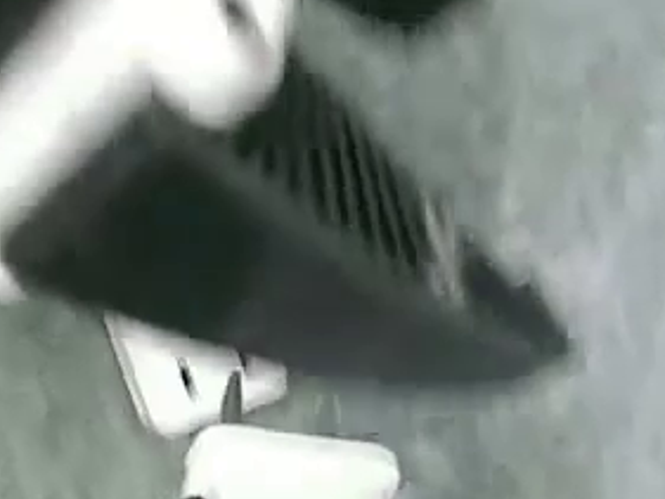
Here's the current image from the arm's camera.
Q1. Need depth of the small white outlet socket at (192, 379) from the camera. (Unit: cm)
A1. 20.7

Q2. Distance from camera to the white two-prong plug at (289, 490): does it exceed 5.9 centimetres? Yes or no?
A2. yes

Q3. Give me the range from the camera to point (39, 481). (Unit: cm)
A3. 21.4

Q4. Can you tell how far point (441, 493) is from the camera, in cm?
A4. 24.3

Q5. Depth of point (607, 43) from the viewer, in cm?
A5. 26.1

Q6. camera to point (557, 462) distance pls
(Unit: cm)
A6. 25.3

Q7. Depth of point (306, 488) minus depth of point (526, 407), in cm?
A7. -12.8

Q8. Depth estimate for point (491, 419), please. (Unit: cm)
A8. 24.8

